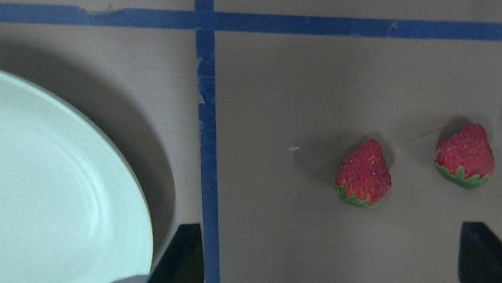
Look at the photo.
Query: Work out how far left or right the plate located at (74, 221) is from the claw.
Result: 14.9 cm left
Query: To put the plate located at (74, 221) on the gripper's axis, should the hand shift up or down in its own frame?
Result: down
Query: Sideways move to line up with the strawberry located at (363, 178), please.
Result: 2.2 cm right
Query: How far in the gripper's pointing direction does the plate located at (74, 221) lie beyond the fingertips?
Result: about 9.1 cm
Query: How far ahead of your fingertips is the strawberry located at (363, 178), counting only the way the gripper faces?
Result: about 7.7 cm
